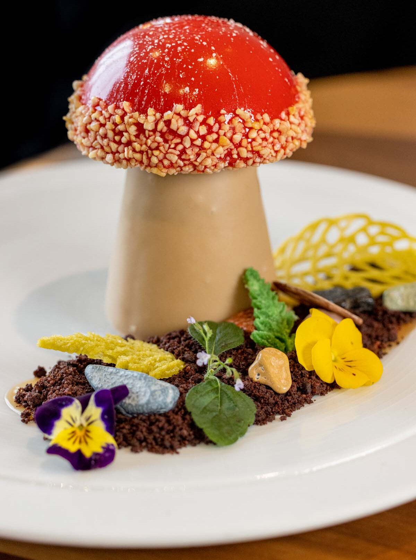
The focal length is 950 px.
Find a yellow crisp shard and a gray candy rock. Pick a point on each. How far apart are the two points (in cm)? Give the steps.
Yellow crisp shard: at (118, 353), depth: about 27.4 cm
Gray candy rock: at (138, 389), depth: about 24.6 cm
Gap in the image plane: about 1.1 cm
Depth gap = 27.4 - 24.6 = 2.8 cm
Straight-line distance = sqrt(gap in the image plane^2 + depth gap^2) = sqrt(1.1^2 + 2.8^2) = 3.0 cm
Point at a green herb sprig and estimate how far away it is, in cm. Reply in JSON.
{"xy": [216, 393], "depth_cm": 25.1}
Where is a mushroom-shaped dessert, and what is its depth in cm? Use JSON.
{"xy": [182, 147], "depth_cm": 27.0}
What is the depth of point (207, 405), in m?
0.25
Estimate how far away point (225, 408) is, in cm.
24.8
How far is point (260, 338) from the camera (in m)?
0.28
